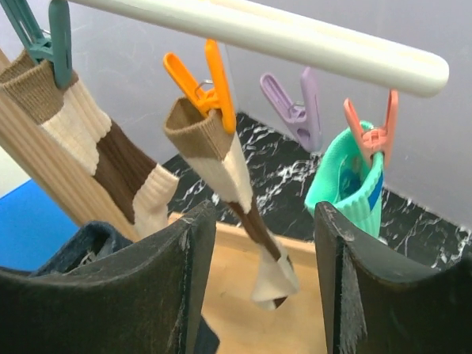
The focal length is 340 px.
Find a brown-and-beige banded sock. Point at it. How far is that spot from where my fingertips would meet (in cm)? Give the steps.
Where the fingertips would meet: pixel (262, 208), depth ≈ 14.9 cm
Brown-and-beige banded sock: pixel (138, 184), depth ≈ 29.8 cm
Ahead = object depth − fingertip depth = 29.8 − 14.9 = 14.9 cm
Right of the fingertips ≈ -11.6 cm
Down from the fingertips ≈ -0.3 cm
Distance = √(ahead² + right² + down²) = √(14.9² + (-11.6)² + (-0.3)²) = 18.9 cm
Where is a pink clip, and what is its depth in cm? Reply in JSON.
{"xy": [374, 140], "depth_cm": 21.4}
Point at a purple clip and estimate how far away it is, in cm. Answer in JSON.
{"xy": [300, 116], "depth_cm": 21.4}
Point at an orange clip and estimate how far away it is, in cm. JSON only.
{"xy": [209, 100], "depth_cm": 20.1}
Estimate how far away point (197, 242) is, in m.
0.113
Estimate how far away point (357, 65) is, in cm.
17.3
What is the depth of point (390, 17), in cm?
49.4
